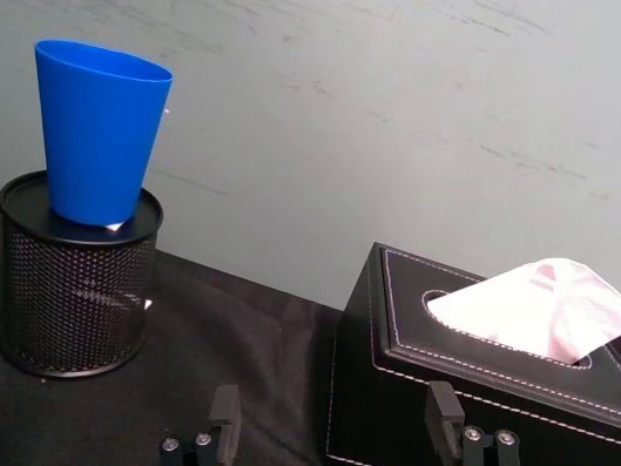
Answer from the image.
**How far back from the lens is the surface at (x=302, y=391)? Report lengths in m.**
Roughly 0.317 meters.

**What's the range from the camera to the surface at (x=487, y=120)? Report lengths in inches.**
The camera is 23.0 inches from the surface at (x=487, y=120).

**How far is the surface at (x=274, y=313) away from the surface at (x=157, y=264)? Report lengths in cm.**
The distance is about 10.8 centimeters.

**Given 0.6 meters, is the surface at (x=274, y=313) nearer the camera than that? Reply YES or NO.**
YES

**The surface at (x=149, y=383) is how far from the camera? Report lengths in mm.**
Somewhere near 281 millimeters.

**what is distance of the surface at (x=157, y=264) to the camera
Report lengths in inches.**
It's 15.4 inches away.

